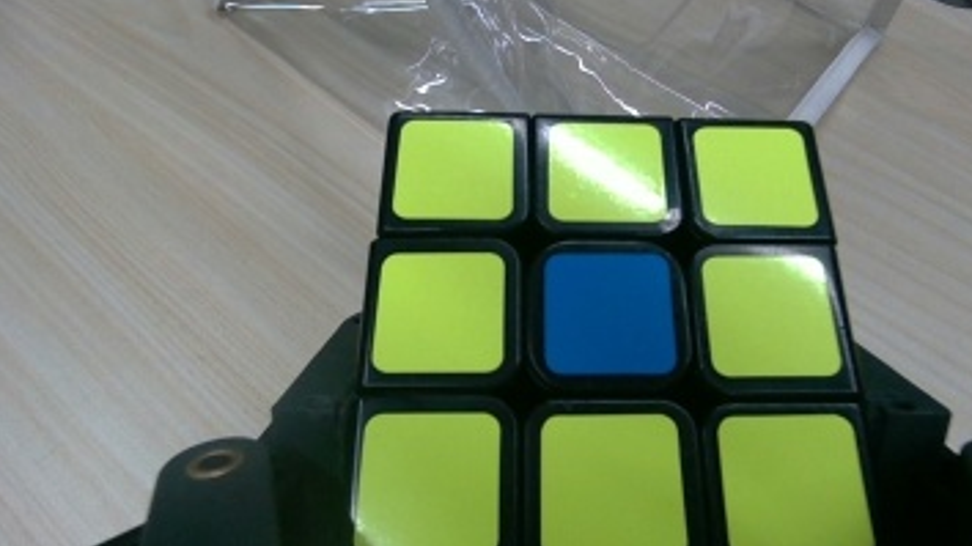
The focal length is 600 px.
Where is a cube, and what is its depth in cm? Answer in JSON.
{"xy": [608, 347], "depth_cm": 6.4}
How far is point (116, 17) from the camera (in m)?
0.27
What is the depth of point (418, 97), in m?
0.25
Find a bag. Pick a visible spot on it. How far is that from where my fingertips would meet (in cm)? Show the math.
Where the fingertips would meet: at (575, 350), depth ≈ 11.2 cm
Bag: at (567, 37), depth ≈ 27.2 cm
Forward = object depth - fingertip depth = 27.2 - 11.2 = 16.0 cm
Right of the fingertips ≈ 0.9 cm
Down from the fingertips ≈ -13.2 cm
Straight-line distance = sqrt(forward^2 + right^2 + down^2) = sqrt(16.0^2 + 0.9^2 + (-13.2)^2) = 20.8 cm
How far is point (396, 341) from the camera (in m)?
0.07
